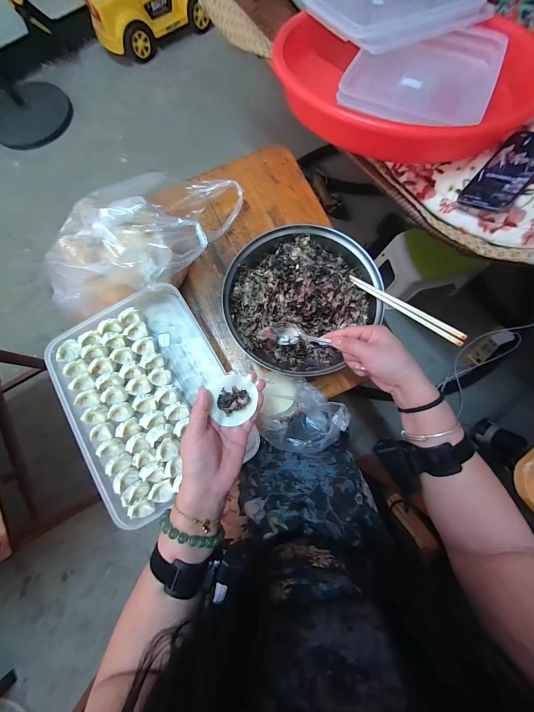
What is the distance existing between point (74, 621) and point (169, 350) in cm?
109.1

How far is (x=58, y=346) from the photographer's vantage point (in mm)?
442

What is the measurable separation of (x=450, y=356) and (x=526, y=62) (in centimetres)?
76.6

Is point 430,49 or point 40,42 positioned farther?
point 40,42

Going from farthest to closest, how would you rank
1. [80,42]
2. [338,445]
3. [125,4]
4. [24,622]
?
[80,42], [125,4], [24,622], [338,445]

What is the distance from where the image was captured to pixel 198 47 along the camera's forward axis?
4.261 ft

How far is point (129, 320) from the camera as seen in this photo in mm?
470

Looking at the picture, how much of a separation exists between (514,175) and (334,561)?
677mm

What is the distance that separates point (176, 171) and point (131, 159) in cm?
20.5

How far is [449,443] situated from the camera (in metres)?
0.31

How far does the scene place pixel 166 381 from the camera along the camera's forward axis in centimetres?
44.1

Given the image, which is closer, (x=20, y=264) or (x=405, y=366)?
(x=405, y=366)

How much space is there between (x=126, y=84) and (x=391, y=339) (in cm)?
182.6

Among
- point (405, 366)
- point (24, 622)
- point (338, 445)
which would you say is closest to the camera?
point (405, 366)

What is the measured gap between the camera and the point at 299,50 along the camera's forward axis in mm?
608

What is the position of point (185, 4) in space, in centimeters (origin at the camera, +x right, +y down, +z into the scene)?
(-39.6, -171.3, 125.2)

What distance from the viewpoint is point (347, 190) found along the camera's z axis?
108.5cm

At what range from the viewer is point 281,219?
563 millimetres

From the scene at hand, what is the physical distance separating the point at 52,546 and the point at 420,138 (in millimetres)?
1517

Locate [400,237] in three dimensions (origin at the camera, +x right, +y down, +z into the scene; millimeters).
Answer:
(461, -410, 887)

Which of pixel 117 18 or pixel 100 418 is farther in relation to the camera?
pixel 117 18

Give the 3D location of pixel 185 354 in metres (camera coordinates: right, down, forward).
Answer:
(-0.151, -0.004, 0.477)

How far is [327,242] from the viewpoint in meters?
0.50
